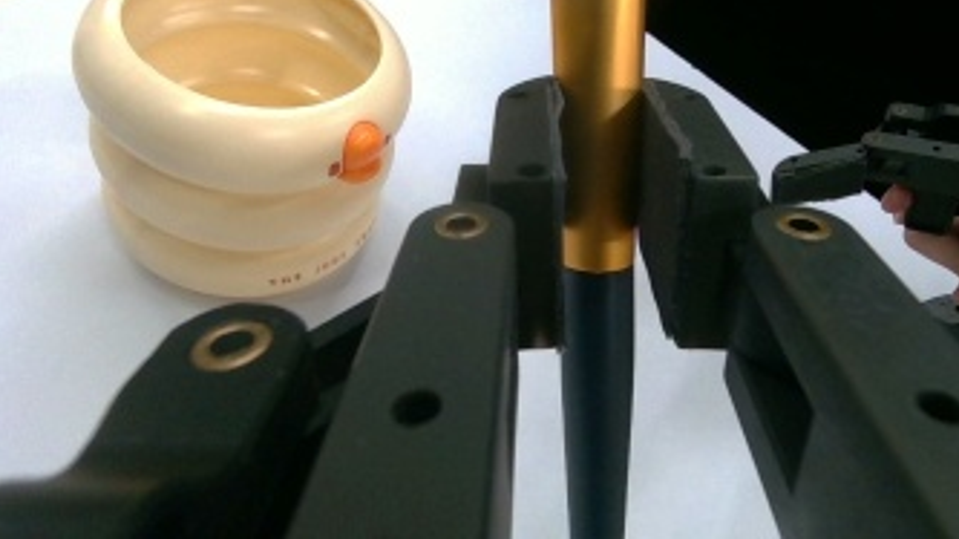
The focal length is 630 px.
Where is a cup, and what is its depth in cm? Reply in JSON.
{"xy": [240, 64], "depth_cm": 25.2}
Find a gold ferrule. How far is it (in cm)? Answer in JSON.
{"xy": [597, 1], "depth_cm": 9.7}
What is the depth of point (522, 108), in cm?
9.8
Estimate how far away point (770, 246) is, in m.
0.074
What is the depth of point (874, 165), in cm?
26.5
